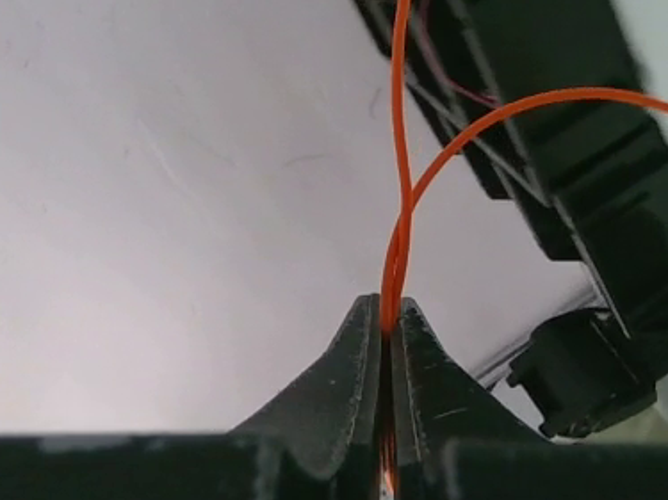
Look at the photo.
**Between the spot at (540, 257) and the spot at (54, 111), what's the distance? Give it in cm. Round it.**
about 58 cm

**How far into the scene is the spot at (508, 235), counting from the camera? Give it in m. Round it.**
about 0.85 m

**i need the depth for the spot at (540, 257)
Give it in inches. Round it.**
about 35 in

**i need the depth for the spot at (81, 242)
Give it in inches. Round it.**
about 29 in

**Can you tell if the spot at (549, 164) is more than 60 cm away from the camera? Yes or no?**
no

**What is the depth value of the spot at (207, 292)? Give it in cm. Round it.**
about 80 cm

